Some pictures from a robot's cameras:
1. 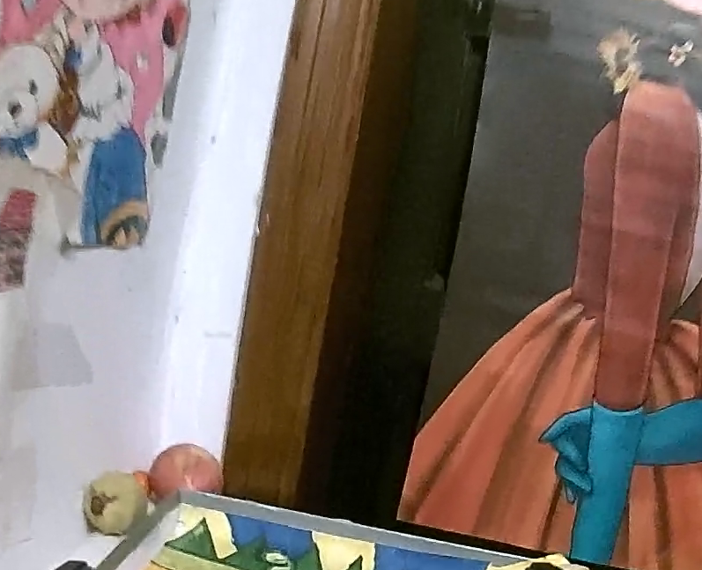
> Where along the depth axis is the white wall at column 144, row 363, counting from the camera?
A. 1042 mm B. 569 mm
B.
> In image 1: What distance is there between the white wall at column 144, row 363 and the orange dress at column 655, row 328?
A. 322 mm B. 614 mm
B.
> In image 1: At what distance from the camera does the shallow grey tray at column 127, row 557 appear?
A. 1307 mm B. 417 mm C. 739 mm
B.
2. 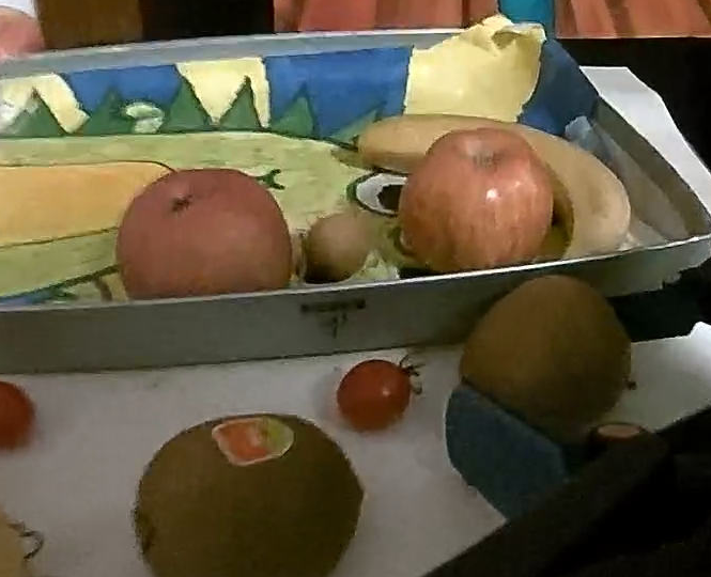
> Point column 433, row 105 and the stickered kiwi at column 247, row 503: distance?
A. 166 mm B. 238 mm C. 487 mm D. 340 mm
D.
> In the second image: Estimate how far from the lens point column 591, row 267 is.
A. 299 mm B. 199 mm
A.
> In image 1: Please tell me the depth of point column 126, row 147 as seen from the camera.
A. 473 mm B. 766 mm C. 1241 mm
A.
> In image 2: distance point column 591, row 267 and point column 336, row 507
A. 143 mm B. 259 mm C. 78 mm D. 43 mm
A.
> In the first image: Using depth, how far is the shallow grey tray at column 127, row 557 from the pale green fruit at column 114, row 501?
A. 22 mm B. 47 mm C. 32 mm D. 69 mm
D.
